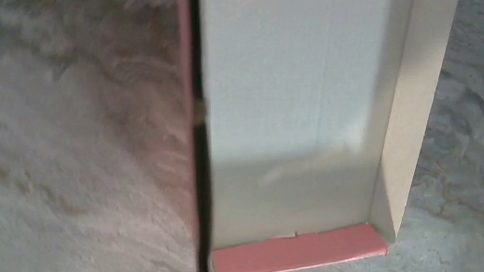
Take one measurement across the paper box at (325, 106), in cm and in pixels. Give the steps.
True span ≈ 13.5 cm
Edge pixels: (209, 106), (430, 106)
Apparent span = 430 - 209 = 221 px
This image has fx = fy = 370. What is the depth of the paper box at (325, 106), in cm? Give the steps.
Distance from the camera = focal length * true span / apparent span = 370 * 13.5 / 221 = 22.6 cm
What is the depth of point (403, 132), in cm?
23.8
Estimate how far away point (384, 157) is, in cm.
25.3
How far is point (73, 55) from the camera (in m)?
0.211
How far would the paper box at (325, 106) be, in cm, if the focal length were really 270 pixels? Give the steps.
Distance from the camera = focal length * true span / apparent span = 270 * 13.5 / 221 = 16.5 cm
